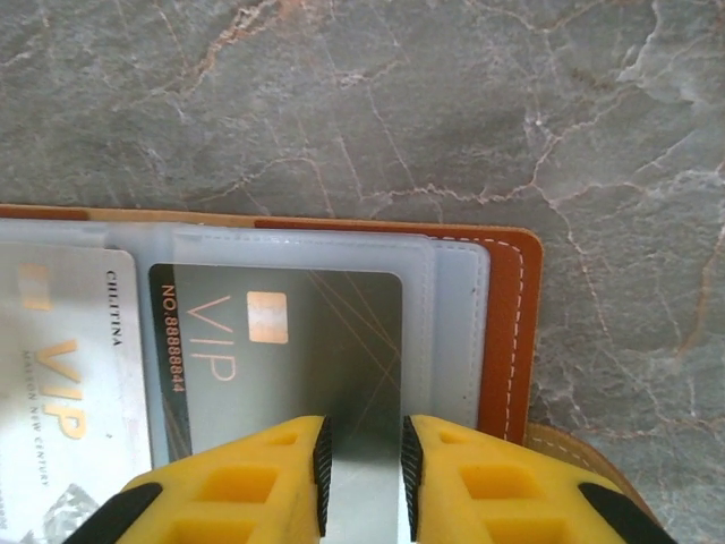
### How big is the sideways gap from the hand to the card holder at pixel (510, 329), and which way? Answer in inches.
right: 1.1

### from the fingertips, is the dark card at pixel (306, 340) under 0.5 inches away
True or false?
False

